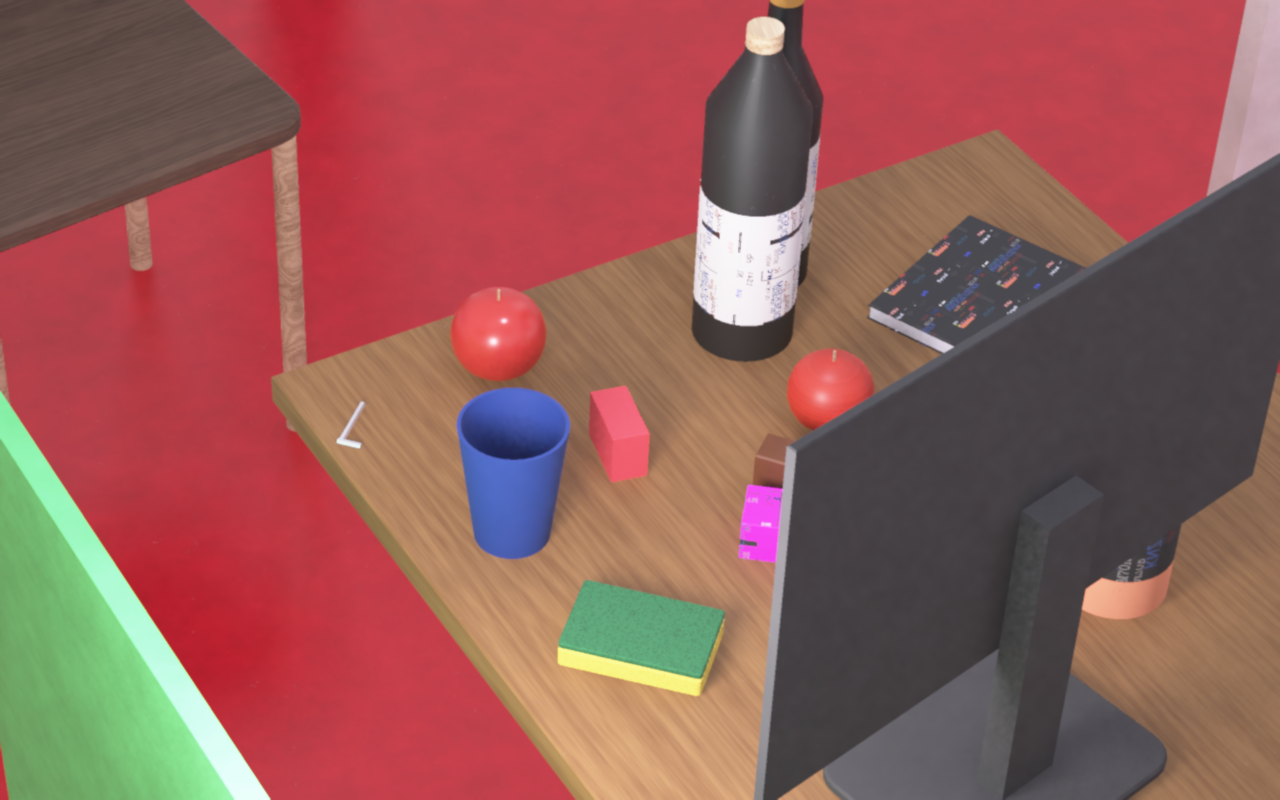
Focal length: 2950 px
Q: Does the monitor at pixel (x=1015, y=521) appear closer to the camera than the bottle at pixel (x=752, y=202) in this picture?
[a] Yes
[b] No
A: [a]
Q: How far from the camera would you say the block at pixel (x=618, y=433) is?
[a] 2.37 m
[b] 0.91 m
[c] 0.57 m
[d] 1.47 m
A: [a]
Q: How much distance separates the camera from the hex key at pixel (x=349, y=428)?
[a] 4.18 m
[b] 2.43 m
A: [b]
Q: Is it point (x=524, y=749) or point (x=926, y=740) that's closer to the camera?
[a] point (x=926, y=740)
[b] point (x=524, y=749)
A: [a]
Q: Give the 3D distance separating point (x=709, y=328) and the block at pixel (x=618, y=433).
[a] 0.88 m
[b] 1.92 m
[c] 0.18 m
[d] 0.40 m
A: [c]
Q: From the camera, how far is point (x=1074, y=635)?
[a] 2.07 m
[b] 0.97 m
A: [a]
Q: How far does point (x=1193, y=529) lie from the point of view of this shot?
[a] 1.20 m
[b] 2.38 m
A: [b]
